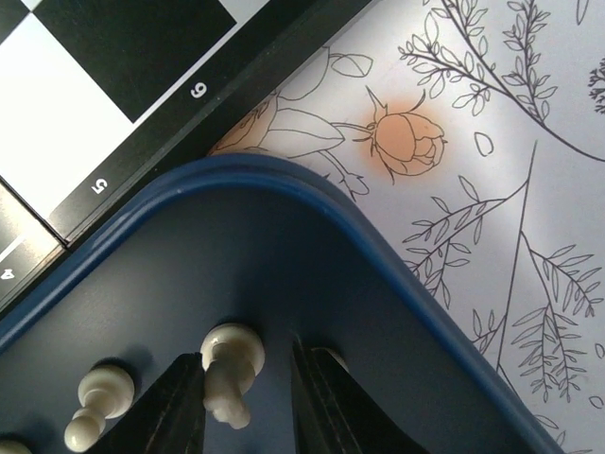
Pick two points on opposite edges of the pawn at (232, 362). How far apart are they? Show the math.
Real size ≈ 2.7 cm
Edges: (232, 323), (232, 427)
Size in pixels = 427 - 323 = 104 px
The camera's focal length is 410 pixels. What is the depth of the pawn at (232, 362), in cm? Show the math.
Depth = focal length * real size / size in pixels = 410 * 2.7 / 104 = 10.6 cm
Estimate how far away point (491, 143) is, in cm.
10.6
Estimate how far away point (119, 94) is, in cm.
9.0
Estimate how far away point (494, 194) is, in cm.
10.8
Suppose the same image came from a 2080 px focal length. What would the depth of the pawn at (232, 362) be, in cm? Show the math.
Depth = focal length * real size / size in pixels = 2080 * 2.7 / 104 = 54.0 cm
